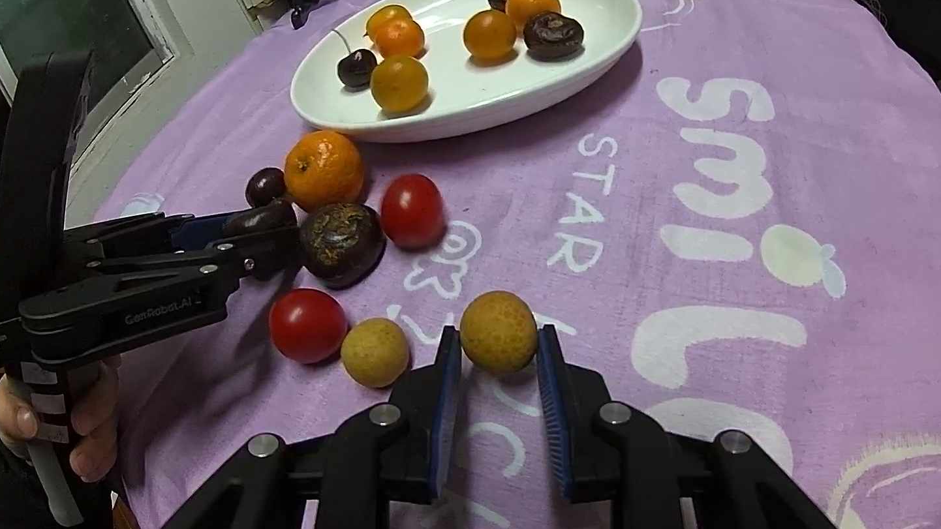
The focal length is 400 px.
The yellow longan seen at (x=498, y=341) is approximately 0.9 inches in width.
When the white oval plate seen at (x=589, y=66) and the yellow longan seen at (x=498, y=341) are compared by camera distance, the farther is the white oval plate.
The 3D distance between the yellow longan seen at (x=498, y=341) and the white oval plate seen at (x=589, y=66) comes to 5.7 inches.
